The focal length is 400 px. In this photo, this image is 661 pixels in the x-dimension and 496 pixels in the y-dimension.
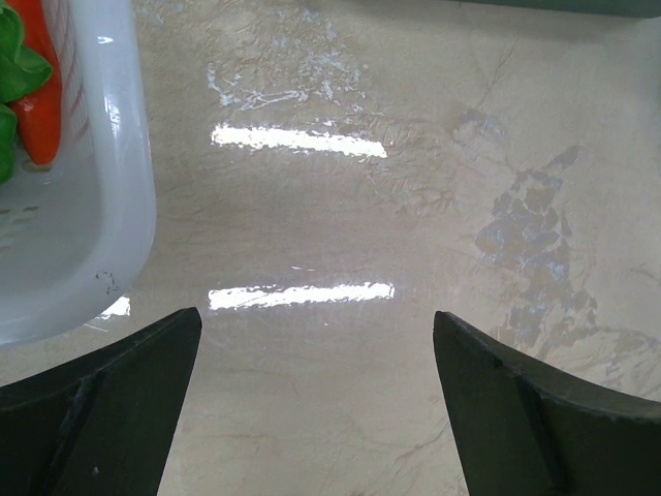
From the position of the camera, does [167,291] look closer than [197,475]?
Yes

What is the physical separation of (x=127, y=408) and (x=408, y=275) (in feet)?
0.68

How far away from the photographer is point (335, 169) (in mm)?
243

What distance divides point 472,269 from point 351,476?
17.5 centimetres

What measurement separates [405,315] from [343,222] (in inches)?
3.22

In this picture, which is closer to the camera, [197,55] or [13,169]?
[13,169]

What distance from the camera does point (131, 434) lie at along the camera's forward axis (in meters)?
0.10

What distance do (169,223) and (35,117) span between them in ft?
0.24

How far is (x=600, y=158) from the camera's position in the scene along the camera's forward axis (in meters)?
0.32

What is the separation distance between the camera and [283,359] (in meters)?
0.25

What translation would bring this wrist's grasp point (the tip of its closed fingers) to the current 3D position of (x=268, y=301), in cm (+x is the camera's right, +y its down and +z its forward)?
(-3.3, 0.6, 9.4)

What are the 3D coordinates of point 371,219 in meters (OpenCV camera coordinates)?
(0.022, -0.020, 0.258)

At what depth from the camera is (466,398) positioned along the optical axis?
0.11m

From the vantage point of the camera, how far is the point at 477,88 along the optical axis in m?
0.27

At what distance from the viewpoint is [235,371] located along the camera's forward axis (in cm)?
24.3

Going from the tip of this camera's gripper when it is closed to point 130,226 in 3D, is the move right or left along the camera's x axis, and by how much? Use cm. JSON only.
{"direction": "left", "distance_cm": 5.0}

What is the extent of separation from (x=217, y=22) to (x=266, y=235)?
0.374 ft

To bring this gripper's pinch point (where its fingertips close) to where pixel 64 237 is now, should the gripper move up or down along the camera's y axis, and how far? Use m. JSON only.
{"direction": "up", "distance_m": 0.029}

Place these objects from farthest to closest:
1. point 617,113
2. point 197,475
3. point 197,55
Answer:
1. point 617,113
2. point 197,475
3. point 197,55

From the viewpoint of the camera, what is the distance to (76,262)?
112 millimetres

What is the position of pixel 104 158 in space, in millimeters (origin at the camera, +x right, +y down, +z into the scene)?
(-63, -25, 108)

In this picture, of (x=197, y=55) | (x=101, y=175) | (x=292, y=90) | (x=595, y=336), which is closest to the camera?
(x=101, y=175)

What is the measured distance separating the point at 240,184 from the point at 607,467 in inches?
8.00

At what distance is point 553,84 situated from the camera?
0.955 ft

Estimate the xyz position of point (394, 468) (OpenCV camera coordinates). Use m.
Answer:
(0.043, 0.165, 0.304)

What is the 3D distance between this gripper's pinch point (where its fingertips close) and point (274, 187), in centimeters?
10.7

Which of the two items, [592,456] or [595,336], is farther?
[595,336]
